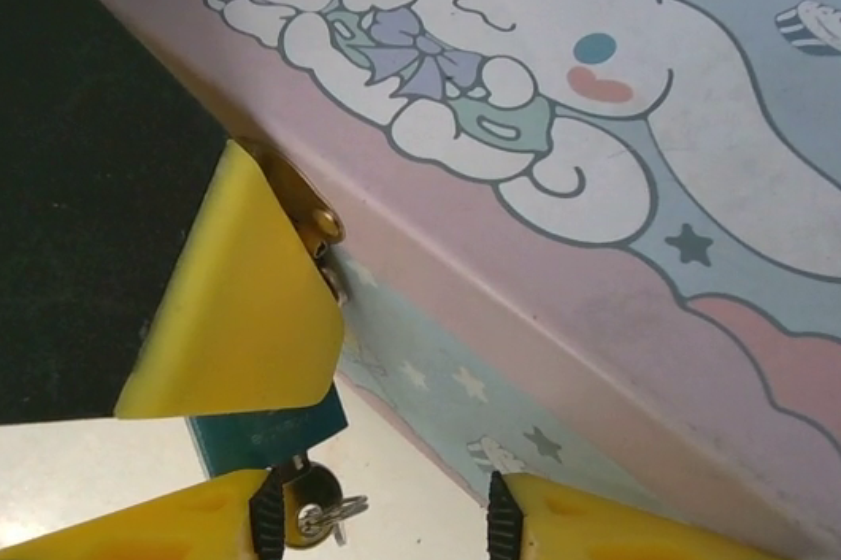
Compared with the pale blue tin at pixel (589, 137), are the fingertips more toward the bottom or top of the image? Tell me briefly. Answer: The fingertips are nearer the bottom of the image than the pale blue tin at pixel (589, 137).
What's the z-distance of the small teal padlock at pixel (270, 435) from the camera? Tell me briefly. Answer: 4.1 inches or so.
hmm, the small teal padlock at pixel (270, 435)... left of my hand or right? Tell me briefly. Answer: Left!
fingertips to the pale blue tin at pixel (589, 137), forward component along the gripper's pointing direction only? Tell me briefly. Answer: Approx. 0.5 inches.
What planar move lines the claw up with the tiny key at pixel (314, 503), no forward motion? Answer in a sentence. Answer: Shift it 0.5 inches left and 0.6 inches down.
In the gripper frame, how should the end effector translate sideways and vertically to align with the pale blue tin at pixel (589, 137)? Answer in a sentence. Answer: It's 1.0 inches right and 2.1 inches up.
